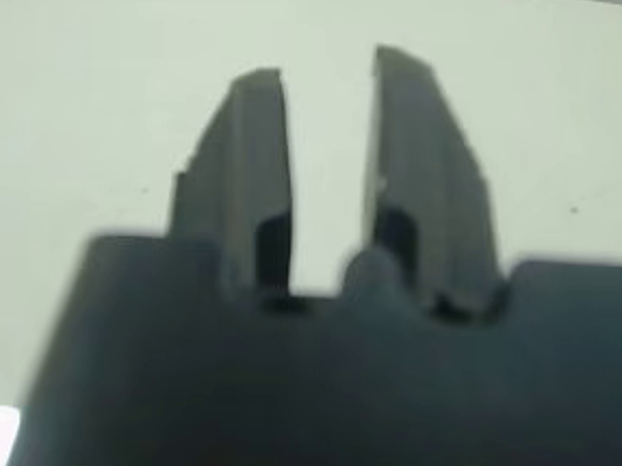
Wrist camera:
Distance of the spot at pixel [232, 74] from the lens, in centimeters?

36.4

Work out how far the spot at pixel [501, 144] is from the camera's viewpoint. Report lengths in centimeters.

35.6

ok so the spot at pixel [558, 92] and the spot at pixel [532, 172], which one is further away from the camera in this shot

spot at pixel [558, 92]

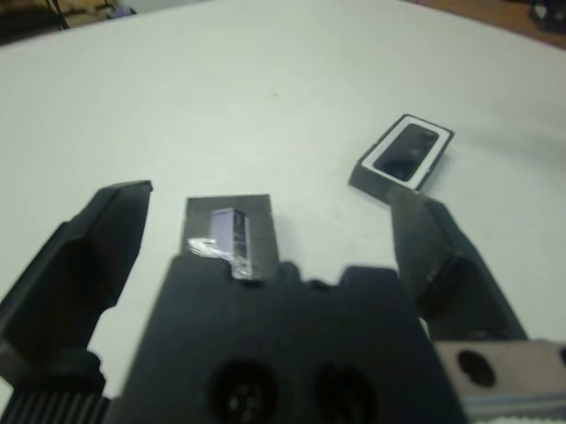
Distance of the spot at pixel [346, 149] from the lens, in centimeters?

25.8

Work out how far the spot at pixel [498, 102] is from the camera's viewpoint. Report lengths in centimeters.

31.5

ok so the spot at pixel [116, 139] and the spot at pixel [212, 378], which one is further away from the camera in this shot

spot at pixel [116, 139]

